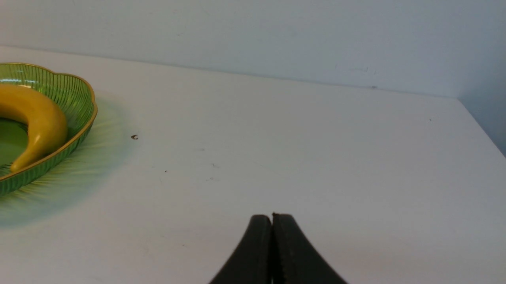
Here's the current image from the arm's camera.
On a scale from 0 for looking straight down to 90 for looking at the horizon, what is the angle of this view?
55°

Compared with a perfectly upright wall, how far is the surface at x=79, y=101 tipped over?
38°

